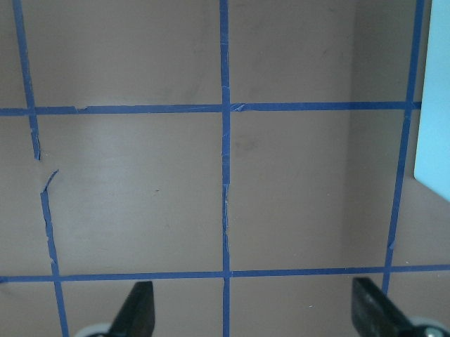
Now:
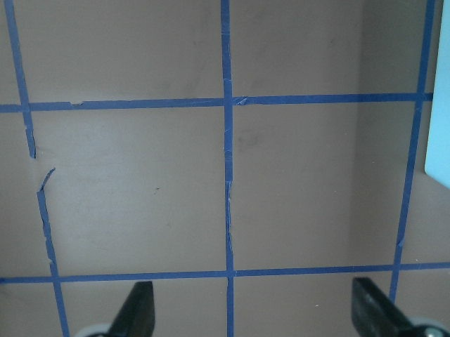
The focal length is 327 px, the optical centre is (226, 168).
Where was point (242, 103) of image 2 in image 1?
[239, 109]
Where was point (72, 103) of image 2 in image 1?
[76, 108]
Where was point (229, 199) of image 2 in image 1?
[226, 202]
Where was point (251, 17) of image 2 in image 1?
[248, 28]
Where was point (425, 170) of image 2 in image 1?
[415, 176]
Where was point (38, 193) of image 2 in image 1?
[41, 194]
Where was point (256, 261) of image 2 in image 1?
[252, 262]
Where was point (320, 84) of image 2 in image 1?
[314, 92]
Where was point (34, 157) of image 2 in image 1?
[38, 159]
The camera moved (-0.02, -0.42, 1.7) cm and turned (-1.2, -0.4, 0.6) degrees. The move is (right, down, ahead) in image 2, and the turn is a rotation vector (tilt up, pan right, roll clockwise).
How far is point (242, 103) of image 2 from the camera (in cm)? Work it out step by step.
Match in image 1: (239, 109)
Lens distortion: small
Without the rotation = (239, 109) rotated by (1.2, 0.4, -0.6) degrees = (241, 102)
Parallax in x = 241 - 242 = -1 px, too small to triangulate
Estimated depth ≈ 40.1 cm
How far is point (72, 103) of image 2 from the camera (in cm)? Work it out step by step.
Match in image 1: (76, 108)
Lens distortion: small
Without the rotation = (76, 108) rotated by (1.2, 0.4, -0.6) degrees = (78, 103)
Parallax in x = 78 - 72 = 6 px, too small to triangulate
Estimated depth ≈ 39.6 cm
